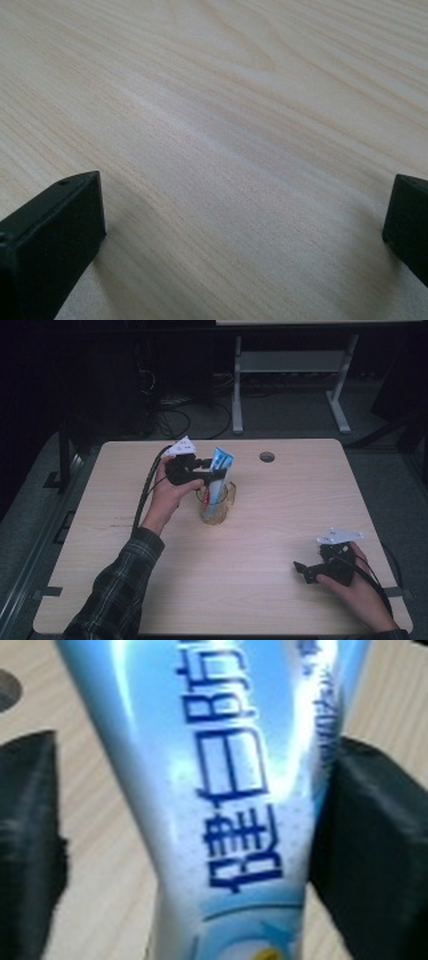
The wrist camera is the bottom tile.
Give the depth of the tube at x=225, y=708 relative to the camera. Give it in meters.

I'd say 0.082 meters.

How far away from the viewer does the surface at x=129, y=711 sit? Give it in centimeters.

Approximately 8.0 centimeters.

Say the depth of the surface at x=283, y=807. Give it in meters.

Looks like 0.084 meters.

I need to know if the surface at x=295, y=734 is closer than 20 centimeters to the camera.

Yes.

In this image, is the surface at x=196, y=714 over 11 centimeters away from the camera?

No.

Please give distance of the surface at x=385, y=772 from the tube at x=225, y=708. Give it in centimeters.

Roughly 2.4 centimeters.

